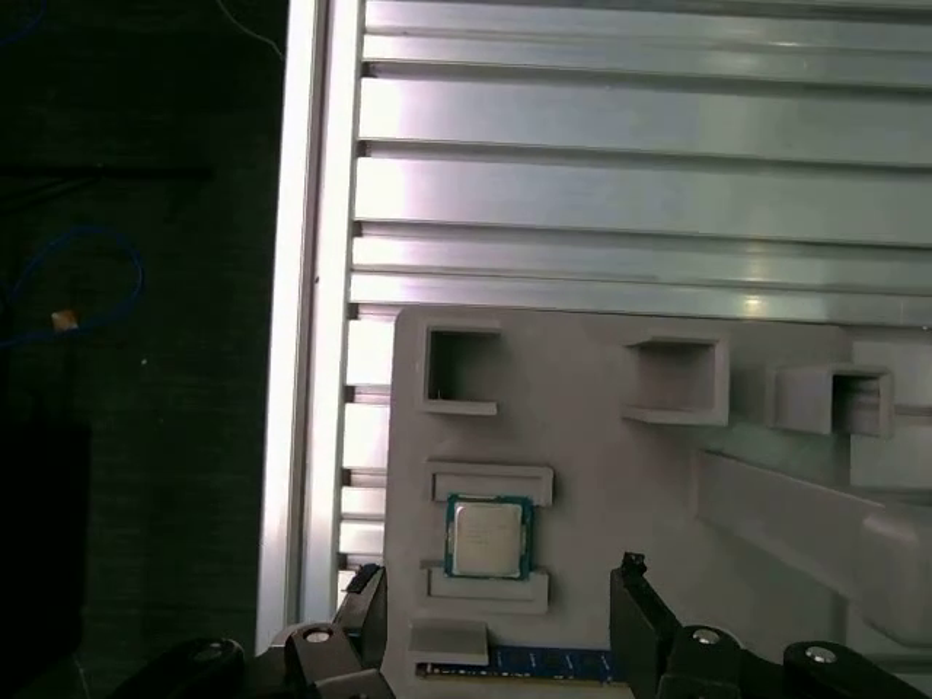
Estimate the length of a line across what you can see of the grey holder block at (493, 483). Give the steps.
Actual size ≈ 5.6 cm
Opposite edges: (428, 481), (553, 486)
Size in the image = √((553 − 428)² + (486 − 481)²) = 125 px
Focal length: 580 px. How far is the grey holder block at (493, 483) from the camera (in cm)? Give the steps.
Distance = focal length × actual size ÷ size in the image = 580 × 5.6 ÷ 125 = 26.0 cm
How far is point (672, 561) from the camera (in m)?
0.269
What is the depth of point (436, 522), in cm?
27.0
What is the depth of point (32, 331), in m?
1.137
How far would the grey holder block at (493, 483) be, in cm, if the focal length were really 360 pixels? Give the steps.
Distance = focal length × actual size ÷ size in the image = 360 × 5.6 ÷ 125 = 16.1 cm
